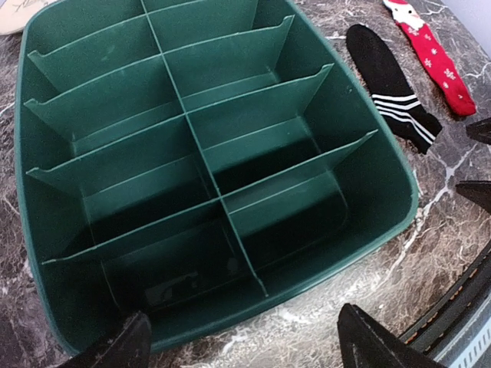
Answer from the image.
Which side, left or right, should the arm veer to deliberately nudge the black sock at 410,122?
=> right
Which side of the image centre is crowded by the black sock at 410,122, left or right?
=> right
Suppose the red snowflake sock at 435,60 gets nudged to the right in the picture; would it end up more centred?
=> no
